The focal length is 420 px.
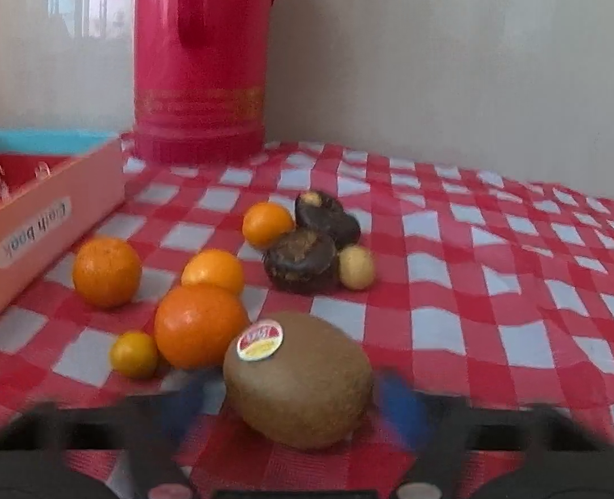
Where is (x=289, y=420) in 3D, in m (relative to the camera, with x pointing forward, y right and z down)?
(0.129, -0.005, 0.055)

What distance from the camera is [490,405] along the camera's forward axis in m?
0.171

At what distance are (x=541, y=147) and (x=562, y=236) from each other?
0.187m

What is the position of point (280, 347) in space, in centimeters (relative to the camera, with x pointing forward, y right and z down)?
(13.7, -0.9, 3.2)

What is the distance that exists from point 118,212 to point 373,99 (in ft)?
1.081

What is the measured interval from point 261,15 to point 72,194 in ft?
0.829

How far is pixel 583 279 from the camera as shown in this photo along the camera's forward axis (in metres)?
0.278

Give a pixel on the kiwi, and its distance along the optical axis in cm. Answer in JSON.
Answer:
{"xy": [299, 380], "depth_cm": 13.1}

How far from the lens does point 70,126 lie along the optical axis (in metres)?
0.550

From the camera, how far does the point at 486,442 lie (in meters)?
0.077

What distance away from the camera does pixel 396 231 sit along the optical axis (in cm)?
31.3

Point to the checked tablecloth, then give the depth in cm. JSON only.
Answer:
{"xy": [562, 298], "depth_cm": 25.1}

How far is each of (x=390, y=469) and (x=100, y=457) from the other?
10.4cm

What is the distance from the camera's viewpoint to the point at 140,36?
0.354 m

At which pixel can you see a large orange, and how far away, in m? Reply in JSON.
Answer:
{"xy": [200, 325], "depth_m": 0.159}

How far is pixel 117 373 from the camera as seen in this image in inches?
6.57

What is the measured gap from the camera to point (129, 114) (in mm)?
534

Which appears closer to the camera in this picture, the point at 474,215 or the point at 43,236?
the point at 43,236

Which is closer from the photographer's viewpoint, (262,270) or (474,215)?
(262,270)

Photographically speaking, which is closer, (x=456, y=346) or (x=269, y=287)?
(x=456, y=346)
